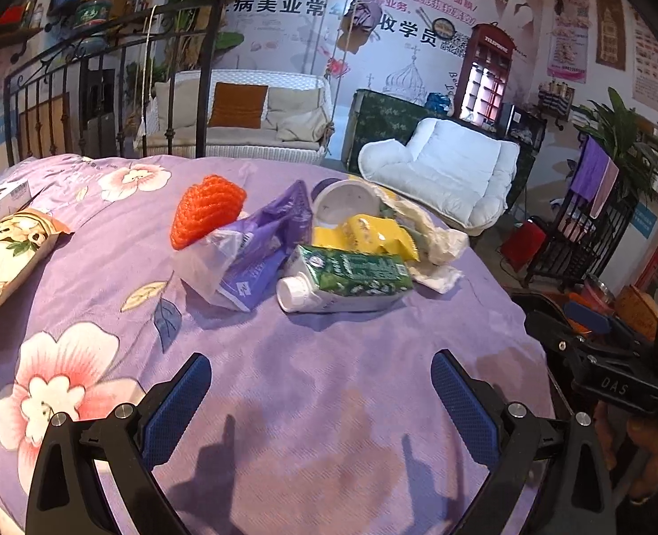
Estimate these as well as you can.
what depth is the purple bedspread located at [320, 368] at
About 19.3 centimeters from the camera.
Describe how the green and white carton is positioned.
Lying on its side
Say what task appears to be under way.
A two-jawed gripper seems about to pick up or clear a pile of packaging and other items from a cloth-covered surface.
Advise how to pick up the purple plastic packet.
Pinch it gently by a raised fold, since it is light and crumples easily.
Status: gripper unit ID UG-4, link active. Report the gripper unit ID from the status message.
UG-4
